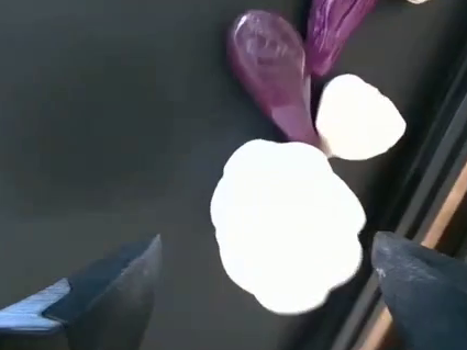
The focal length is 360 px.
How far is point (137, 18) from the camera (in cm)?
13.1
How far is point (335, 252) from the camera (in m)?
0.132
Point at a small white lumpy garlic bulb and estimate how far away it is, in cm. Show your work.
Location: (359, 122)
Opposite edges: (323, 91), (384, 152)
Size in the image = √((384 − 323)² + (152 − 91)²) = 86 px
Real size ≈ 3.5 cm
Distance = focal length × real size / size in the image = 360 × 3.5 / 86 = 14.7 cm
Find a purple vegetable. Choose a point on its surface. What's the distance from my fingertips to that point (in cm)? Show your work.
Where the fingertips would meet: pixel (277, 255), depth ≈ 10.9 cm
Purple vegetable: pixel (264, 44), depth ≈ 13.2 cm
Forward = object depth − fingertip depth = 13.2 − 10.9 = 2.3 cm
Right of the fingertips ≈ -0.2 cm
Down from the fingertips ≈ -7.4 cm
Total distance = √(forward² + right² + down²) = √(2.3² + (-0.2)² + (-7.4)²) = 7.8 cm
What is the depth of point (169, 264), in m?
0.171
